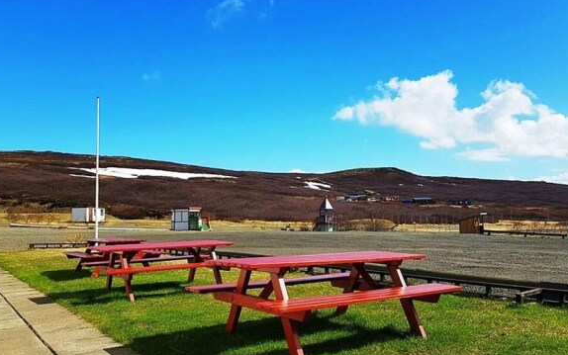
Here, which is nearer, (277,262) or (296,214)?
(277,262)

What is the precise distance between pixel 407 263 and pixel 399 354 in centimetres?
1030

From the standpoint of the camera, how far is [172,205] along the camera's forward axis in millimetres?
65938

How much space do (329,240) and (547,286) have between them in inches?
794

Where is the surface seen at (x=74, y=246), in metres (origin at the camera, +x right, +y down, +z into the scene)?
(-7.82, 2.59, 21.11)

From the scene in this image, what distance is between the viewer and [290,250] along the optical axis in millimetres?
19474

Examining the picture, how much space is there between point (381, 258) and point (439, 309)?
62.9 inches

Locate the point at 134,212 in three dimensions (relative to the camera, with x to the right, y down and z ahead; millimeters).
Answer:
(-16511, 3823, 62127)

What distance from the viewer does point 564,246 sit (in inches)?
948

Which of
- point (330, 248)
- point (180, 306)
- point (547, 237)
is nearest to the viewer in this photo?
point (180, 306)

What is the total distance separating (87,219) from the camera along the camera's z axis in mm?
48755

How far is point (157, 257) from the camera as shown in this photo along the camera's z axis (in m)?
11.0

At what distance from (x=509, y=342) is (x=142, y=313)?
4.18 m

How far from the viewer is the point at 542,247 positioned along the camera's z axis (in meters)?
23.3

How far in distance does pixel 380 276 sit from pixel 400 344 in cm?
506

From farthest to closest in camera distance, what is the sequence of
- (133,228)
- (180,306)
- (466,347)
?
1. (133,228)
2. (180,306)
3. (466,347)

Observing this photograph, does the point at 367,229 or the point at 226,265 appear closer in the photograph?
the point at 226,265

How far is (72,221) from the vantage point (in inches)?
1983

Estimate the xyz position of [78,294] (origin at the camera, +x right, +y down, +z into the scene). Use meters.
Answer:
(-3.14, 1.79, 8.64)

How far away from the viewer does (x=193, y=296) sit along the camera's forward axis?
8298 millimetres

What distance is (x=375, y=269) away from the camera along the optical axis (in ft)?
34.0

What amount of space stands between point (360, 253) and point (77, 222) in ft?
157

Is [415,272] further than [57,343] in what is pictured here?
Yes
